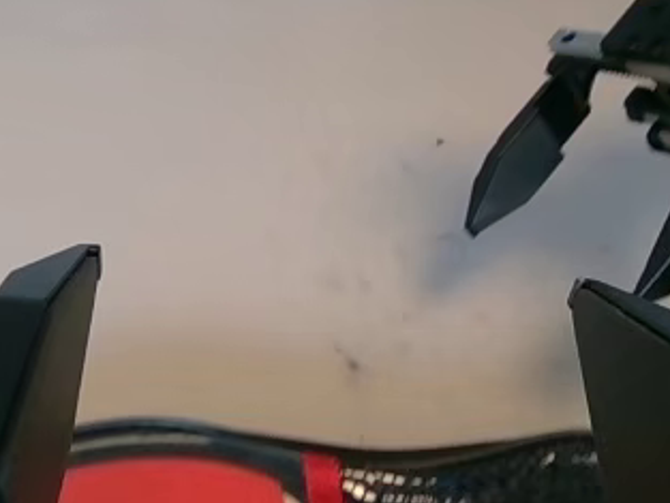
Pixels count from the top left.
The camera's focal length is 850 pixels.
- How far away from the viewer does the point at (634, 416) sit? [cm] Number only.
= 11.0
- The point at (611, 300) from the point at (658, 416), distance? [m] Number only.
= 0.020
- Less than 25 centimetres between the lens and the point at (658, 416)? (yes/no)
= Yes
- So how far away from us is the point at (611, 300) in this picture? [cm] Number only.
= 12.0
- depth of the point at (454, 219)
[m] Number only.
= 0.417
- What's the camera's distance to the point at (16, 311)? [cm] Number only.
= 9.7
